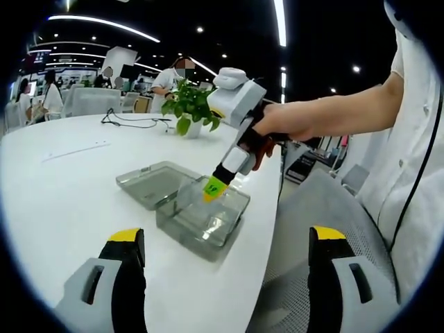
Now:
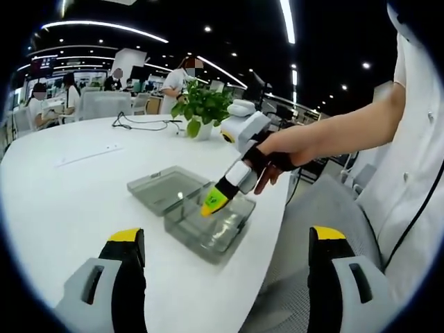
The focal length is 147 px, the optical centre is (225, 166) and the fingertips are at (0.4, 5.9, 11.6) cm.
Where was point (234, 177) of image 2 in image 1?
[232, 163]
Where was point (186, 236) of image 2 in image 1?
[180, 231]
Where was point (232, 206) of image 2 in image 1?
[225, 201]
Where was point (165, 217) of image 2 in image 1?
[157, 211]
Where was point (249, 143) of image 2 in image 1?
[244, 124]
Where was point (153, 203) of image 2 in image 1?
[144, 197]
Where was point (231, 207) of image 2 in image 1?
[224, 202]
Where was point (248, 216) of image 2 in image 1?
[242, 210]
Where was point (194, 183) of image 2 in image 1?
[186, 178]
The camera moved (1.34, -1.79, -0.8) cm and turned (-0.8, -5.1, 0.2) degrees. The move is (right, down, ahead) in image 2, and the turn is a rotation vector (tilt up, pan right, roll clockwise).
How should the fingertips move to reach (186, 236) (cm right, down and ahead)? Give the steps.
Match in image 1: (180, 231)
Lens distortion: too large to triangulate
Depth ≈ 19.6 cm
Right of the camera ≈ -5.8 cm
Down from the camera ≈ 10.6 cm
Offset = (right, down, depth) − fingertips = (-5.8, 10.6, 19.6) − (0.4, 5.9, 11.6) = (-6.2, 4.7, 8.0) cm
Between the fingers? no
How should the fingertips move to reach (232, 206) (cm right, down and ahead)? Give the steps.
Match in image 1: (225, 201)
Lens distortion: small
Corrected for the turn = (225, 201) rotated by (0.8, 5.1, -0.2) degrees = (238, 199)
Disparity in y = 199 − 206 = -7 px, too small to triangulate
Depth ≈ 33.6 cm
Right of the camera ≈ 1.5 cm
Down from the camera ≈ 9.5 cm
Offset = (right, down, depth) − fingertips = (1.5, 9.5, 33.6) − (0.4, 5.9, 11.6) = (1.1, 3.6, 22.0) cm
Between the fingers? no
